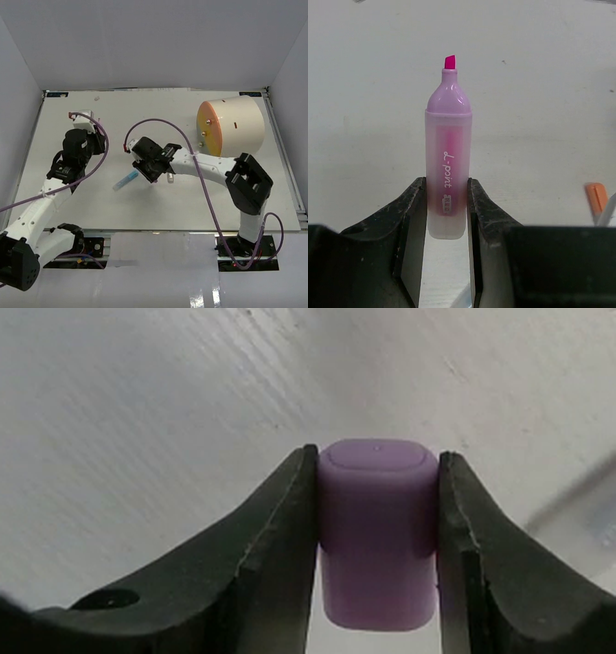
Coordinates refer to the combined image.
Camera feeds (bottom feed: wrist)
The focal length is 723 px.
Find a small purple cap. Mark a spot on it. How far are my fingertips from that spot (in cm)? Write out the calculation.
Where the fingertips would meet: pixel (379, 467), depth: about 14.9 cm
Small purple cap: pixel (379, 527), depth: about 13.1 cm
Forward = object depth - fingertip depth = 13.1 - 14.9 = -1.8 cm
Right of the fingertips: about 0.1 cm
Down from the fingertips: about 0.9 cm
Total distance = sqrt(forward^2 + right^2 + down^2) = sqrt((-1.8)^2 + 0.1^2 + 0.9^2) = 2.0 cm
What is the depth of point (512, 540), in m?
0.096
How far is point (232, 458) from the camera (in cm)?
21.6
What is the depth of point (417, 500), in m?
0.129
